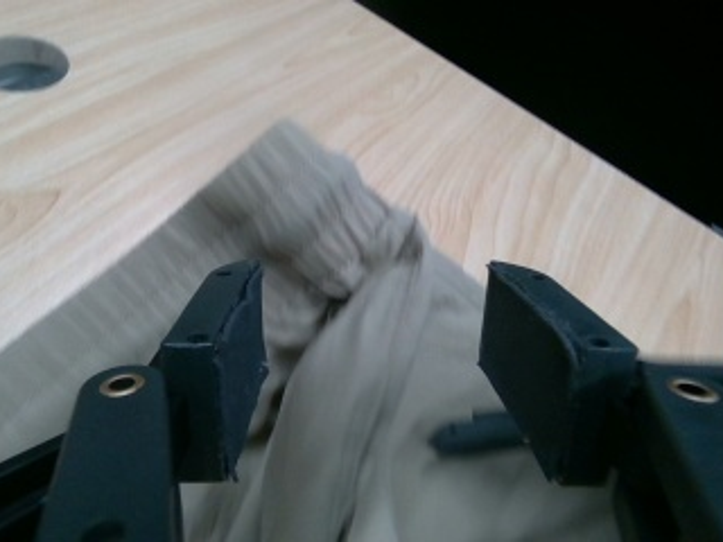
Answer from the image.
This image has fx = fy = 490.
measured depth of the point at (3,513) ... 6 cm
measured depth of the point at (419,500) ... 20 cm
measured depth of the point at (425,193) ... 30 cm
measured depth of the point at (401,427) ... 21 cm
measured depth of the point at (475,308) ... 25 cm
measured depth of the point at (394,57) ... 38 cm
